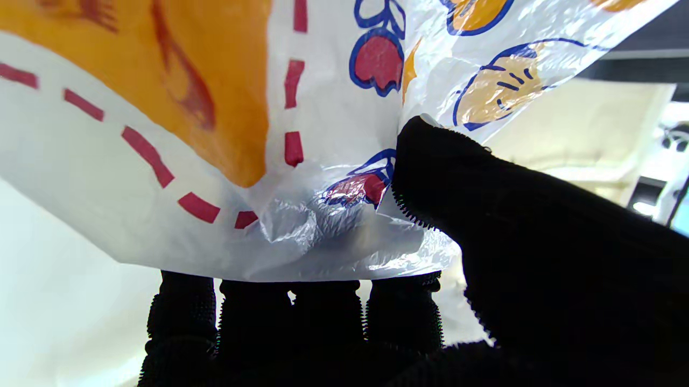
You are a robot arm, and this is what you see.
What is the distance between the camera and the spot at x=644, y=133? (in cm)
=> 80.1 centimeters.
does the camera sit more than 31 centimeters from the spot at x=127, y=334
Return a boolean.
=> True
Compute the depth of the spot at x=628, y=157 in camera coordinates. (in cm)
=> 81.6 centimeters.
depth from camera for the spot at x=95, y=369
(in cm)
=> 39.6 centimeters.
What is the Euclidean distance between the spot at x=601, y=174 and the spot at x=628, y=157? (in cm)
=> 9.8 centimeters.
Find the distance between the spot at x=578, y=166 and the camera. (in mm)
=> 781 millimeters.
